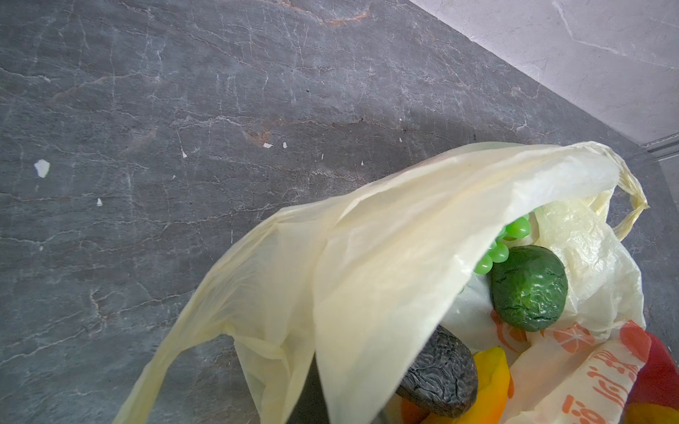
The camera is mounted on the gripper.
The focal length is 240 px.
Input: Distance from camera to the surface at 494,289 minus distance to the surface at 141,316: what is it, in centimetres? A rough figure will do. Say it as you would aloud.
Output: Nine centimetres.
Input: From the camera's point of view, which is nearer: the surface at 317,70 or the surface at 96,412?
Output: The surface at 96,412.
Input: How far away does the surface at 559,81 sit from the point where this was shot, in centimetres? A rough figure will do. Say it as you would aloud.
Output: Forty-five centimetres.
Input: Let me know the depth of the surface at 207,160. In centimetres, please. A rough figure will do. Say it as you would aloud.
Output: Seventeen centimetres.
